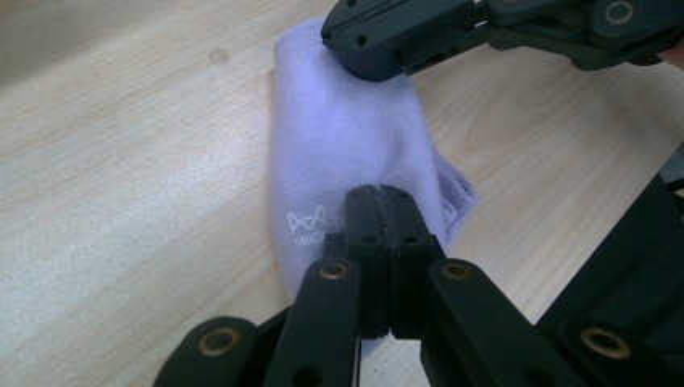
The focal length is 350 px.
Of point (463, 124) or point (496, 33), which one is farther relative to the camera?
point (463, 124)

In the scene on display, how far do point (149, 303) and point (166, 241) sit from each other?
0.019 metres

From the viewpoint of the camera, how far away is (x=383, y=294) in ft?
0.232

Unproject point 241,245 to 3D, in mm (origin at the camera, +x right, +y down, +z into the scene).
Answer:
(-32, 17, 112)

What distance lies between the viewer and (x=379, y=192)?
0.092 metres

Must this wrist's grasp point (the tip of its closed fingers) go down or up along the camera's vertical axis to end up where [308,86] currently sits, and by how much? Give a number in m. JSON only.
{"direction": "up", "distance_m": 0.037}

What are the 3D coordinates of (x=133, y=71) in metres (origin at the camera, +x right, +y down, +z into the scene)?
(-0.067, -0.039, 0.111)

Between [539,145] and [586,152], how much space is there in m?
0.028

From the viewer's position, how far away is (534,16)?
0.269 ft

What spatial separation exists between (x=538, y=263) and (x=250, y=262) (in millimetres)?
116

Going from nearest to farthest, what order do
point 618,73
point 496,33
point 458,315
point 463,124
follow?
point 458,315, point 496,33, point 463,124, point 618,73

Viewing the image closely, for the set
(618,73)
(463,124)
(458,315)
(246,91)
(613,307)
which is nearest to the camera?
(458,315)

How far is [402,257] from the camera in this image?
0.227ft

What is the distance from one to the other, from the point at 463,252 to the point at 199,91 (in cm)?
11.3

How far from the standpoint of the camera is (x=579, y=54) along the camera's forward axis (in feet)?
0.275

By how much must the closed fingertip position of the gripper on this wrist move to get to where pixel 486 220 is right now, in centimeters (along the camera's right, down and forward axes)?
(4.9, 0.3, 2.9)

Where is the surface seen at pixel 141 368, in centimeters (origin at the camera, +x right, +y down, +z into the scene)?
(-5.8, 5.0, 9.9)

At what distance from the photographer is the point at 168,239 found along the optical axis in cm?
10.6

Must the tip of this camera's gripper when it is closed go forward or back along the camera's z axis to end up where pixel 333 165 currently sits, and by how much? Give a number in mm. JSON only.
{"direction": "back", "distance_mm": 19}

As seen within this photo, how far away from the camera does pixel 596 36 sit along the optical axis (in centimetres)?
7.6

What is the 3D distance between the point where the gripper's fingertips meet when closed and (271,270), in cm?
3.7

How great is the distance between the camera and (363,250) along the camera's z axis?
0.070 metres

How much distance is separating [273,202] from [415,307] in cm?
4.6

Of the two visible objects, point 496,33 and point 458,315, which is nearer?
point 458,315

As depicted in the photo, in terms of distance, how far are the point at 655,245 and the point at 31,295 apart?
0.330 metres

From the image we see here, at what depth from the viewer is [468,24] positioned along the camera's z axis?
0.091m

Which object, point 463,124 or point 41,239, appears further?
point 463,124
